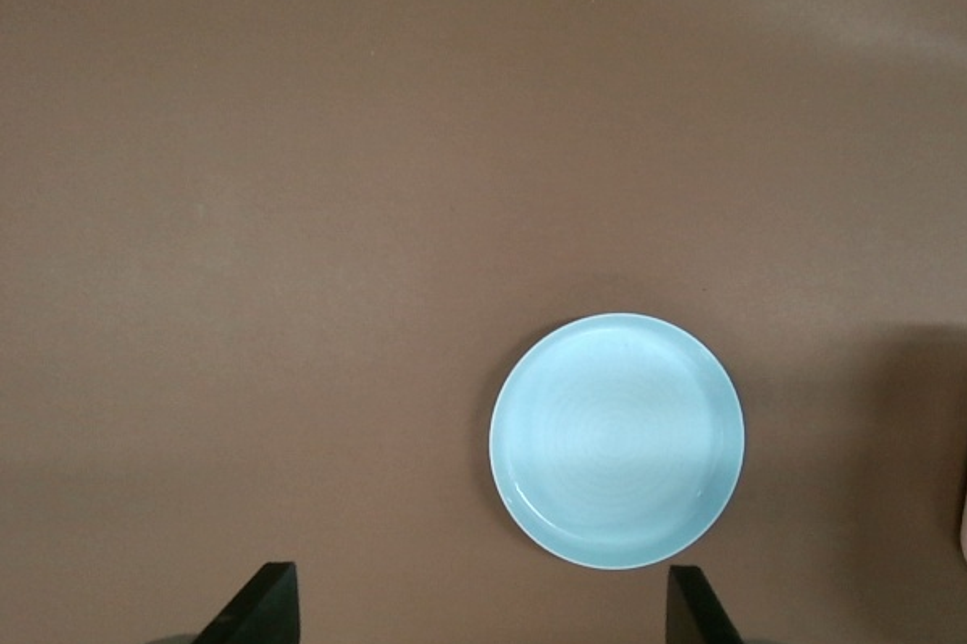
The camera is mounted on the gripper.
(1) how far till the fingertips are even with the light blue plate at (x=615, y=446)
Solution: Around 29.9 cm
(2) Horizontal alignment with the light blue plate requires moving which way, left or right?
Solution: Right
